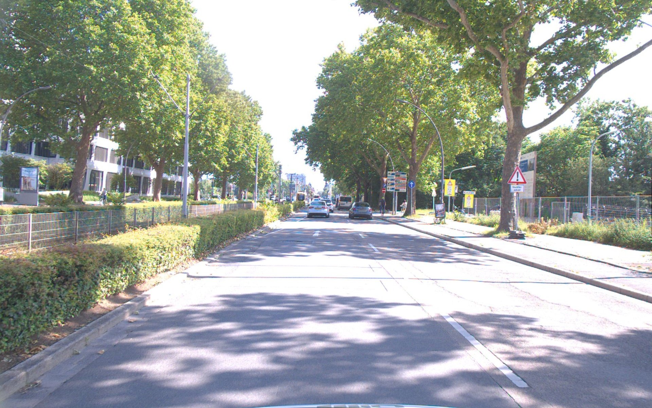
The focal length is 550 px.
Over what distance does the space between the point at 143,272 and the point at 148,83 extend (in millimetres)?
41094

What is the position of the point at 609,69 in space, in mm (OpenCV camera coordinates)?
(11810, -5297, 23321)

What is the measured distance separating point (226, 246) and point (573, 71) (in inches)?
709

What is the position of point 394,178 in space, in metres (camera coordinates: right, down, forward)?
(7.01, -2.37, 61.08)

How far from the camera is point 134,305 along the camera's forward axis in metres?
7.26

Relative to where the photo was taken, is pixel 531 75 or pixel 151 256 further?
pixel 531 75

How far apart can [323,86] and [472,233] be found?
79.8ft

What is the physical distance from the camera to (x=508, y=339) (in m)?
6.11

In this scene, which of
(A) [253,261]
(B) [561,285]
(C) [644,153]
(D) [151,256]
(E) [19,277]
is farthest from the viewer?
(C) [644,153]

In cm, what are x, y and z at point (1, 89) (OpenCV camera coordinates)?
(-2574, -824, 4272)

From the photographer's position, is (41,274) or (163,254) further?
(163,254)

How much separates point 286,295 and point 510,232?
1755 centimetres

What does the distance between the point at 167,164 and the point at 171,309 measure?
2910 inches

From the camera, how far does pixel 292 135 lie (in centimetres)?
7736

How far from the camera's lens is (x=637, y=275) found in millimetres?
12259

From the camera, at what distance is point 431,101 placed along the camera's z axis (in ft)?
136

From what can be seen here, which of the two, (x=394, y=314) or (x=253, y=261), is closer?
(x=394, y=314)

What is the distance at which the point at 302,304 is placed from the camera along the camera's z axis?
7.75 meters

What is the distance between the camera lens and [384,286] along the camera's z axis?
9470mm

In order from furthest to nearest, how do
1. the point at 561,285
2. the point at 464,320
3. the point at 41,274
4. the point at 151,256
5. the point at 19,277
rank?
the point at 561,285 > the point at 151,256 > the point at 464,320 > the point at 41,274 > the point at 19,277

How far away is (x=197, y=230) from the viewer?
12598 millimetres

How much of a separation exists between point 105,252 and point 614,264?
12.8 m

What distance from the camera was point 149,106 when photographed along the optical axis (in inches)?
1845
